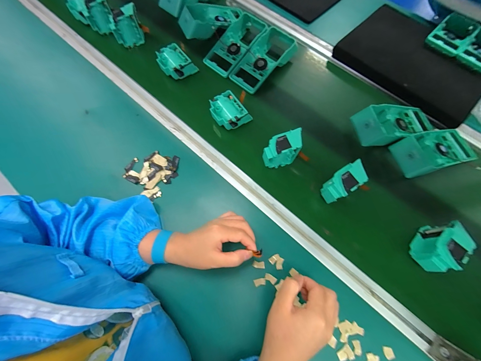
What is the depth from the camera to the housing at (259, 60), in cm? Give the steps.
Edge pixels: (287, 34), (241, 88)
True span across the view ≈ 17.9 cm
Span in pixels = √((287 − 241)² + (88 − 34)²) = 71 px
Focal length ≈ 210 px
Depth = focal length × true span / span in pixels = 210 × 17.9 / 71 = 52.9 cm
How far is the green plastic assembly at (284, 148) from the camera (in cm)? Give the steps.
Edge pixels: (301, 128), (265, 166)
True span across the view ≈ 10.6 cm
Span in pixels = √((301 − 265)² + (166 − 128)²) = 52 px
Depth = focal length × true span / span in pixels = 210 × 10.6 / 52 = 42.8 cm
